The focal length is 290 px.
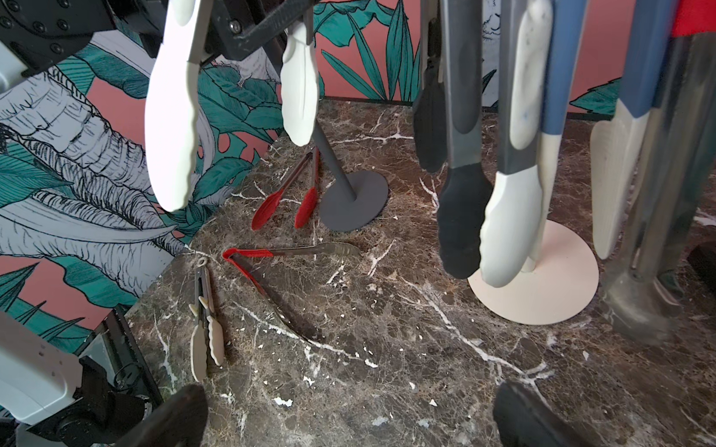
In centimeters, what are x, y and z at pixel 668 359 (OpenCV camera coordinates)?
(29.4, 12.1, 28.3)

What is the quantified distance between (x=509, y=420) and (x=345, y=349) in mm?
339

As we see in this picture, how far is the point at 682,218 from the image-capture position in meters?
0.151

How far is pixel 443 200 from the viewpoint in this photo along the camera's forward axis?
0.179 metres

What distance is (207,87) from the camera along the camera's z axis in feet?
2.226

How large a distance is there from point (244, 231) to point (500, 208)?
575 mm

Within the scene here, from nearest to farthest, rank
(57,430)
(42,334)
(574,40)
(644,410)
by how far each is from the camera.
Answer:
(574,40)
(644,410)
(57,430)
(42,334)

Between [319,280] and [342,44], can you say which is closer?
[319,280]

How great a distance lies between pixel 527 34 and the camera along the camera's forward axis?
0.383 feet

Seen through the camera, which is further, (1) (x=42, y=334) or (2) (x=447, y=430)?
(1) (x=42, y=334)

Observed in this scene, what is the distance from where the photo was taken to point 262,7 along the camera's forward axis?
209 millimetres

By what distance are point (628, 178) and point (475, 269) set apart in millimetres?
94

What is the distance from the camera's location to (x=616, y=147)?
5.91 inches

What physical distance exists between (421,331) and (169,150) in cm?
33.5

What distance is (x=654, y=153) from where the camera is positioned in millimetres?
139

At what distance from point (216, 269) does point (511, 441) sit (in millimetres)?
615

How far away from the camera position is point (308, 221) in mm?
569

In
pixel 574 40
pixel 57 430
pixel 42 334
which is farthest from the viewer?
pixel 42 334

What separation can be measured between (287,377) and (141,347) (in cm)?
36.0

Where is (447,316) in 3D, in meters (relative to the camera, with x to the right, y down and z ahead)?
(0.115, 0.113, 0.376)

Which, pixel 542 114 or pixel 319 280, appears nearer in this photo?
pixel 542 114

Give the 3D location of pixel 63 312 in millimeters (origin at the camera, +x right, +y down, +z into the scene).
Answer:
(-632, 179, 587)

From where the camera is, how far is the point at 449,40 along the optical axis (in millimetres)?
137
